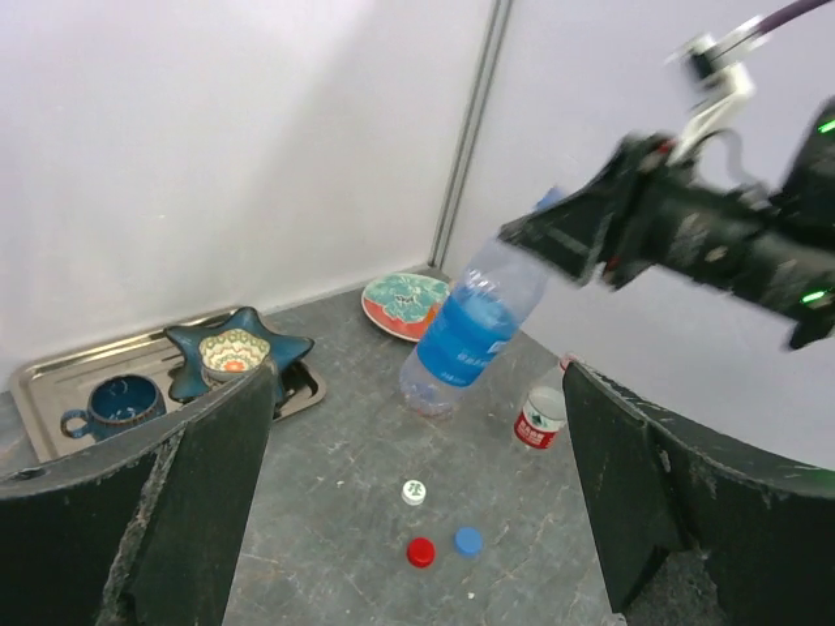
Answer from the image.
Please say if the bottle at (500, 287) is on the left or right of the tool. Reply in plain English. -> The bottle at (500, 287) lies to the gripper's right.
how far ahead of the gripper tips is the bottle at (500, 287) along its axis
[centimeters] Reply in plain English. -> Projected onto the approach axis, the distance from the fingertips to the bottle at (500, 287) comes to 18.7 centimetres.
